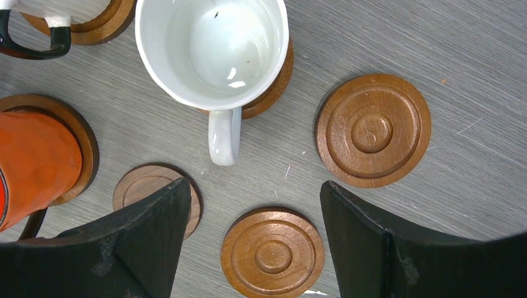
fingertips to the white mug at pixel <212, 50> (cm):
15
